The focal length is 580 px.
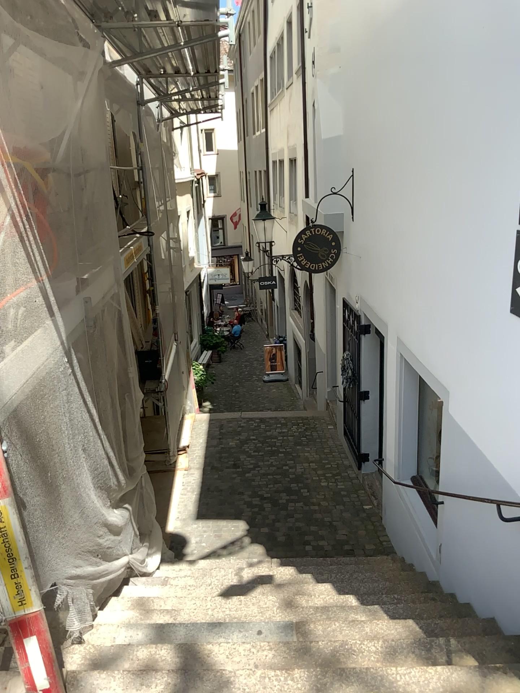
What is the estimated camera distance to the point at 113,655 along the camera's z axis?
289 cm

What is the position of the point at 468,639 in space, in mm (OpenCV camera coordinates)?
(1073, 1523, 2980)

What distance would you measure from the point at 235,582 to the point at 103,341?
6.65 ft

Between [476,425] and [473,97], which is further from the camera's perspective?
[476,425]

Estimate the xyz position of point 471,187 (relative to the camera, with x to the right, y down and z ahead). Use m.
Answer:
(1.17, -0.88, 3.20)

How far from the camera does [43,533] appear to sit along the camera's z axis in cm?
261

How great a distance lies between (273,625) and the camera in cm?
332

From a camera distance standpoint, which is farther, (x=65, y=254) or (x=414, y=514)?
(x=414, y=514)

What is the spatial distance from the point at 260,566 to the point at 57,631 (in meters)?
2.51

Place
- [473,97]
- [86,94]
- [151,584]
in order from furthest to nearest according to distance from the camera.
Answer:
[151,584]
[86,94]
[473,97]

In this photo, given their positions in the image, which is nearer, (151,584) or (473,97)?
(473,97)

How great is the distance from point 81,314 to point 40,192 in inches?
36.2

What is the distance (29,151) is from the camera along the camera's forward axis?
102 inches

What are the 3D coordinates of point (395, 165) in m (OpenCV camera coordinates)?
(1.10, -1.46, 4.70)

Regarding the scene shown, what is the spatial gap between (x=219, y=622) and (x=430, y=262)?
106 inches

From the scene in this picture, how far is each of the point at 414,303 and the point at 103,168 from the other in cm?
257

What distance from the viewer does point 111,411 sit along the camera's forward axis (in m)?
4.16

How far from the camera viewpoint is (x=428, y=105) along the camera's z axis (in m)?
3.84

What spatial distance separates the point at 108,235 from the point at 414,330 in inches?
98.2

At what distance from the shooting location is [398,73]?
4.50 metres

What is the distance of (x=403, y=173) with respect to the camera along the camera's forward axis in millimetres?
4484

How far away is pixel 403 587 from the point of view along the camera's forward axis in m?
4.12

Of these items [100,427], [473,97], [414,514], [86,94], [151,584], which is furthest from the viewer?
[414,514]
